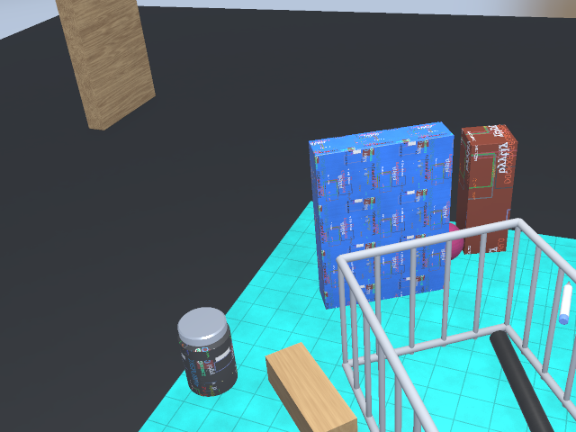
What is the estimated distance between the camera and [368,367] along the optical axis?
76.9 cm

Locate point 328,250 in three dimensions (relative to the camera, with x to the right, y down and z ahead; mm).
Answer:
(59, 51, 957)

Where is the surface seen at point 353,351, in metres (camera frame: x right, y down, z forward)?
(0.082, 0.170, 0.821)

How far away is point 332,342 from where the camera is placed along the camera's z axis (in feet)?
3.120

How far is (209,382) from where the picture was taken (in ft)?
2.823

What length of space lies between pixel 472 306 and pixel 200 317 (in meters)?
0.416

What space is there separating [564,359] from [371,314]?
34.6cm

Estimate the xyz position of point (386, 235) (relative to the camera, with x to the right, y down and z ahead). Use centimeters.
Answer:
(14.4, 2.8, 96.0)

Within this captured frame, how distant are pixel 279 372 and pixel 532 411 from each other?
31.2 centimetres

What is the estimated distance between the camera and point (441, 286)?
3.371ft

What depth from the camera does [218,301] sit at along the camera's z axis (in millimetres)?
2359

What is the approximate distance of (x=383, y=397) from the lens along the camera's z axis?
728 mm

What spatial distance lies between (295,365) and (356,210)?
0.234 meters

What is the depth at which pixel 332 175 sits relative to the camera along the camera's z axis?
89.3cm

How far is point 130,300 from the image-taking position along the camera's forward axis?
241.2 centimetres

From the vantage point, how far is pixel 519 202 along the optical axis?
2757mm

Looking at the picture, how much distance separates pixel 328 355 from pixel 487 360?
0.713 feet

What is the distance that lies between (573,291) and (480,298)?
207 mm
